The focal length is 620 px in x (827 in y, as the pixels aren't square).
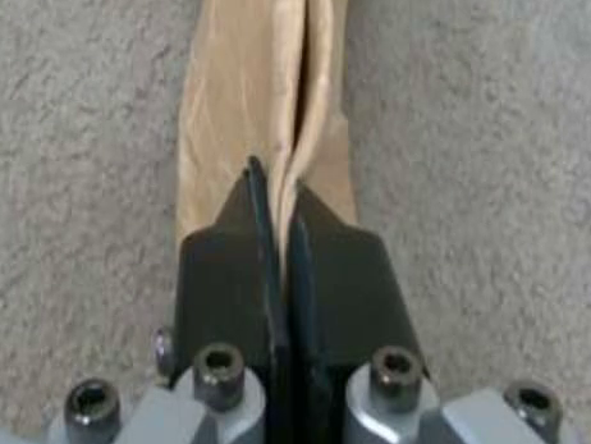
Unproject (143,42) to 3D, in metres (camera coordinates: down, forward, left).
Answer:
(-0.041, 0.192, 0.047)

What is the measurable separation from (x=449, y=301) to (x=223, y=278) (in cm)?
8.2

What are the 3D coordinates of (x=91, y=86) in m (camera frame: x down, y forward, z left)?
(-0.030, 0.182, 0.060)

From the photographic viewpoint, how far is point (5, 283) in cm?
15.6

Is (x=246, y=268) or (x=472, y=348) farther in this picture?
(x=472, y=348)

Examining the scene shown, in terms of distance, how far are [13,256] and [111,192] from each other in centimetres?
2.9

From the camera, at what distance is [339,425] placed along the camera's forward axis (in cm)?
9.8

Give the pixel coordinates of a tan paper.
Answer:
[278, 4]

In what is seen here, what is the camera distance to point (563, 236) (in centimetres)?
18.5

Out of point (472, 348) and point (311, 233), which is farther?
point (472, 348)

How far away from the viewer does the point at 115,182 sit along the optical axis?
0.174 m

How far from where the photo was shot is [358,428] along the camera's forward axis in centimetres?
9.1

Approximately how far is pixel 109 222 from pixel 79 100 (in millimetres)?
31

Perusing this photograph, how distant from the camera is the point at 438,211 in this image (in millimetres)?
181

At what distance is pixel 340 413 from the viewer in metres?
0.097

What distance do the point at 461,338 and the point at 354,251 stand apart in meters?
0.065

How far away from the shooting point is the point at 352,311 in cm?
10.5
